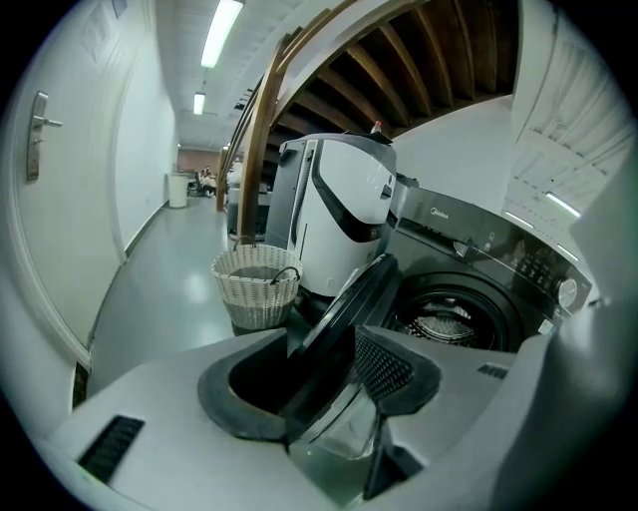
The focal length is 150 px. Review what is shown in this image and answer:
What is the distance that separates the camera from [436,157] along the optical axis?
3.952 feet

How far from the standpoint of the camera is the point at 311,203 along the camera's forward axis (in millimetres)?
708

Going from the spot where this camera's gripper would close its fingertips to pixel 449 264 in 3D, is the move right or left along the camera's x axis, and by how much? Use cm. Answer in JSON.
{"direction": "right", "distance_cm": 30.9}

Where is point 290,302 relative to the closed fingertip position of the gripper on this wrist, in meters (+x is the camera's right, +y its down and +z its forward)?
(-0.143, 0.169, 0.562)

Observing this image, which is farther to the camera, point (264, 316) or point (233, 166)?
point (233, 166)

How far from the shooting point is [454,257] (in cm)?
29.2

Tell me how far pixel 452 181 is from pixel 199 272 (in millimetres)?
2557

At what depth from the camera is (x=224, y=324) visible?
2.468 ft

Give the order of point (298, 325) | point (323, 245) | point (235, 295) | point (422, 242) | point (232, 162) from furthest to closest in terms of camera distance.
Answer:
point (232, 162) > point (298, 325) > point (323, 245) > point (235, 295) > point (422, 242)

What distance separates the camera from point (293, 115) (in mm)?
1088

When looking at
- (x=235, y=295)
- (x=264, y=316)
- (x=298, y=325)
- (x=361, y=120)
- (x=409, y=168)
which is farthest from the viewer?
(x=409, y=168)

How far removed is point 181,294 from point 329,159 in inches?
49.63

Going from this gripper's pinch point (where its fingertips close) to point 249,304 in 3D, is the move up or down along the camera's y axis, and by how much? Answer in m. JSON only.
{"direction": "down", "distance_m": 0.149}

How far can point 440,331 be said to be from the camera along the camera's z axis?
65.3 cm

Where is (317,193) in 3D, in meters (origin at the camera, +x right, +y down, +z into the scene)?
(-0.010, -0.292, 0.680)

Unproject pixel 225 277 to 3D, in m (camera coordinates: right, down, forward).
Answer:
(-0.352, 0.086, 0.510)

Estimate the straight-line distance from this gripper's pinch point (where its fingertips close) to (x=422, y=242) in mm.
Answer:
366

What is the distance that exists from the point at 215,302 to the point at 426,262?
1154 millimetres

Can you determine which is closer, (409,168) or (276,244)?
(276,244)

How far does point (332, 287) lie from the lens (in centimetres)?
78.2

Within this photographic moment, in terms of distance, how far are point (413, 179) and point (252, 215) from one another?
1.551m

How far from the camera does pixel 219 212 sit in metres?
2.734

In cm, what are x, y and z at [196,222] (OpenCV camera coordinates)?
(-200.7, -53.9, 203.8)

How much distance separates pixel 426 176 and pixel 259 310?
1.947 meters

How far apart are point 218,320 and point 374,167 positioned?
1.173 meters

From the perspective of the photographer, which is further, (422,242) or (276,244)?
(276,244)

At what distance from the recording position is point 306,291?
862mm
